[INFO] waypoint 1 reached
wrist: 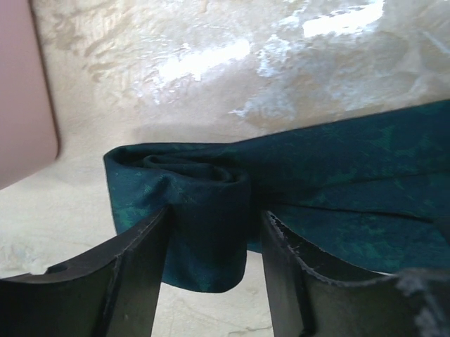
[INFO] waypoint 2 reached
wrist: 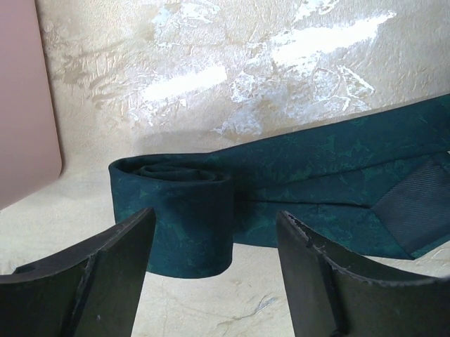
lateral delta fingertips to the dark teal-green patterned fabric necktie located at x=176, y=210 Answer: 22mm left
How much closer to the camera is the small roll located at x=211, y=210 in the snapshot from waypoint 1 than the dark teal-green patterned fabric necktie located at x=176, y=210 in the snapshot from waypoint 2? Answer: 29mm
